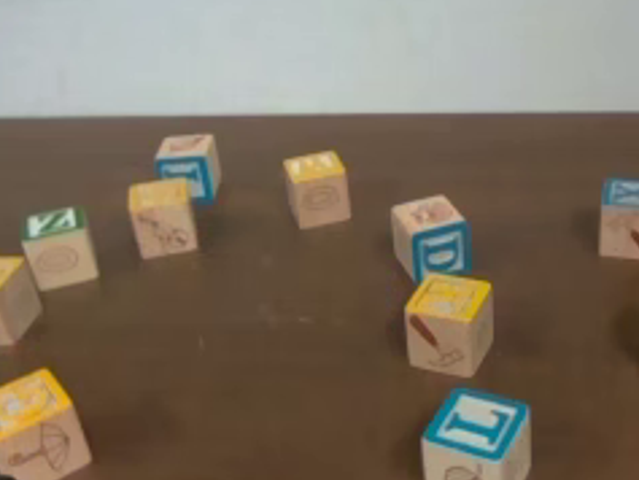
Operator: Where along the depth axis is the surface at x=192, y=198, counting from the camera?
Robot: approximately 56.1 centimetres
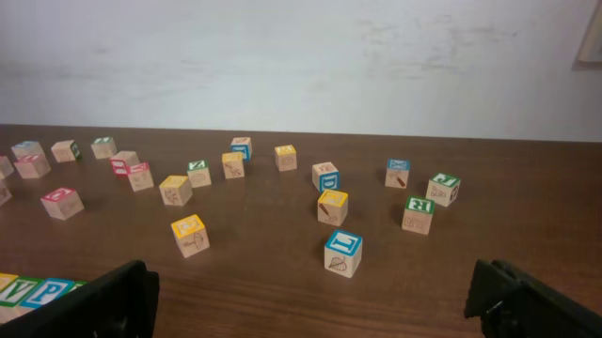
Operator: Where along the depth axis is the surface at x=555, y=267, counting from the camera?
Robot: approximately 31.8 centimetres
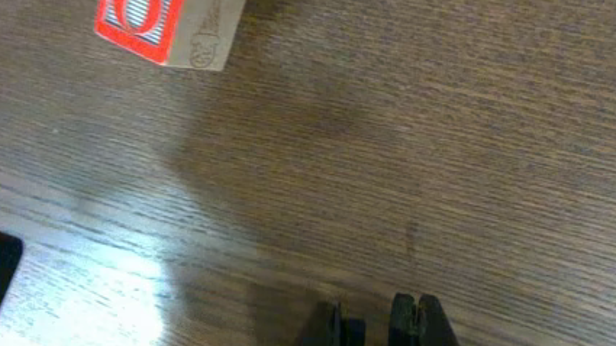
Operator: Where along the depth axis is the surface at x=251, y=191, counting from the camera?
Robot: approximately 17.5 centimetres
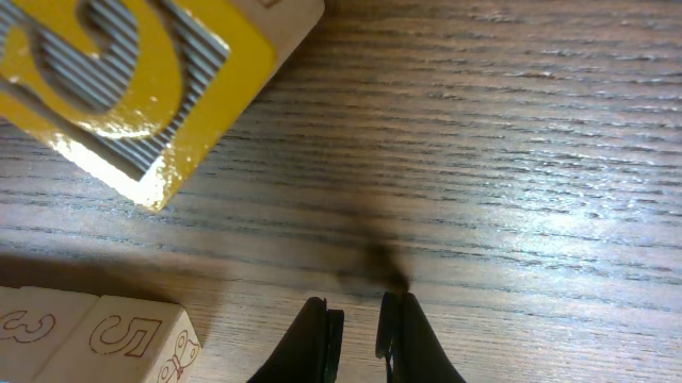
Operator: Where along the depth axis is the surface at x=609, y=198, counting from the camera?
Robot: approximately 7.2 centimetres
